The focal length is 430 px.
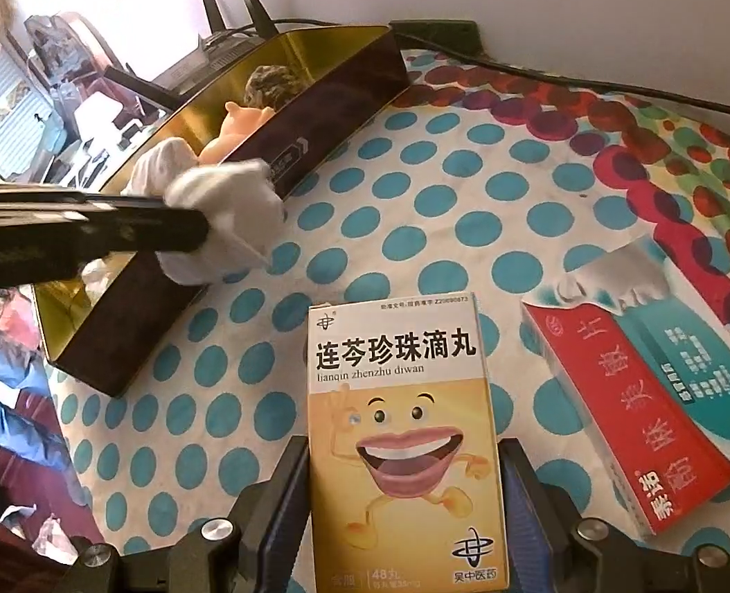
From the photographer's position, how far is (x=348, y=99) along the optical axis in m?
0.276

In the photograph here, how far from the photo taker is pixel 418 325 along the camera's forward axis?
11.5 centimetres

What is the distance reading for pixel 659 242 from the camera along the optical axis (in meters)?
0.171

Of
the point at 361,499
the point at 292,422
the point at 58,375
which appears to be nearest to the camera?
the point at 361,499

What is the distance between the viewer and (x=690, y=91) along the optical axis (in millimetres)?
204

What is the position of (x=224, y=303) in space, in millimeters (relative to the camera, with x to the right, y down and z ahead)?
(-85, 3, 249)

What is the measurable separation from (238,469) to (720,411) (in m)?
0.211

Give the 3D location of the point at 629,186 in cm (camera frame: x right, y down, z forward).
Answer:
(14.0, -6.4, 19.5)

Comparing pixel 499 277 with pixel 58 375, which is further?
pixel 58 375

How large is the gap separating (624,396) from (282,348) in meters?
0.160

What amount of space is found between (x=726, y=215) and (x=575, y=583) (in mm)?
209

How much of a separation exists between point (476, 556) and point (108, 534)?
0.730ft

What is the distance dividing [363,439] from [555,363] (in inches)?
3.59

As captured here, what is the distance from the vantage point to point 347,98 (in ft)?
0.903

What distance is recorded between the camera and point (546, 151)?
0.228m

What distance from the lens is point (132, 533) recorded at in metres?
0.187

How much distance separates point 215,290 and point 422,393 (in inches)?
7.40

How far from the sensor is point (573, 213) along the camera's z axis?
0.199 m

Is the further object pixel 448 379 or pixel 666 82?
pixel 666 82

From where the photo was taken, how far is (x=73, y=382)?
27.0 centimetres

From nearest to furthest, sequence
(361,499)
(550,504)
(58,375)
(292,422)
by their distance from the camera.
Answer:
(550,504)
(361,499)
(292,422)
(58,375)

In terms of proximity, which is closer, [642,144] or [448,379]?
[448,379]

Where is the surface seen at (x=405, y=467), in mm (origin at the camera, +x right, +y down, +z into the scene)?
(10, 42, 99)
